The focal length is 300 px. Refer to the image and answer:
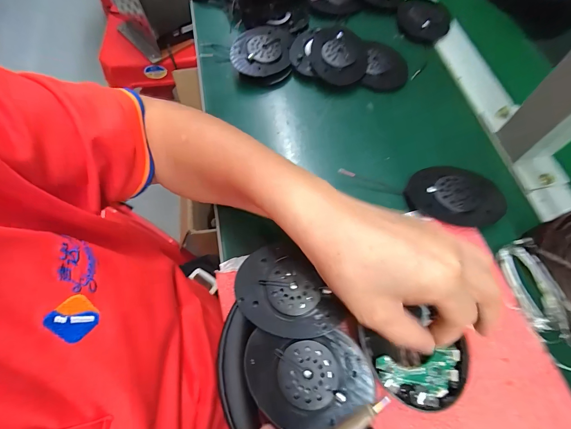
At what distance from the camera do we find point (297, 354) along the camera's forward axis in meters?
0.20

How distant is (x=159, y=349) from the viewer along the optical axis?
0.25 meters

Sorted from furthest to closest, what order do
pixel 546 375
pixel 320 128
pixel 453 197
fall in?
pixel 320 128
pixel 453 197
pixel 546 375

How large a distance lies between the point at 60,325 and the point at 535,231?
0.36 m

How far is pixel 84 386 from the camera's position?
183 millimetres

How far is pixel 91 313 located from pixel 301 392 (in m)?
0.15

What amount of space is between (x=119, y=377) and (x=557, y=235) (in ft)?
1.11

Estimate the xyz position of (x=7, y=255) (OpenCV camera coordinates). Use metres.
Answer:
(-0.148, 0.022, 0.158)

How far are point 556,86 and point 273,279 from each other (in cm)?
28.4

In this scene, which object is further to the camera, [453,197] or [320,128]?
[320,128]

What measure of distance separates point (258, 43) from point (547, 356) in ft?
1.34

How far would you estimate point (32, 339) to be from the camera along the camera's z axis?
16.2 cm

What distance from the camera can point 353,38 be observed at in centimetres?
35.6

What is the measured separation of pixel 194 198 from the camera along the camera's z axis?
0.911 feet

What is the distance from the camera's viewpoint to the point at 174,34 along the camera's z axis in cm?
74.7

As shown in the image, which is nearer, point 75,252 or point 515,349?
point 75,252

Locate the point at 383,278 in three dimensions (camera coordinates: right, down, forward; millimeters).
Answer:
(52, 34, 158)

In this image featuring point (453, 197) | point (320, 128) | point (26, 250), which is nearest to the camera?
point (26, 250)

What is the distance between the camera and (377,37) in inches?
14.98

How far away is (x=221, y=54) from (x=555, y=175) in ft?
1.28

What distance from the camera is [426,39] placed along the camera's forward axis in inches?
14.78

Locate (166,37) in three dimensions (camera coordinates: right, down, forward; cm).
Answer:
(-29.9, -44.4, 74.7)
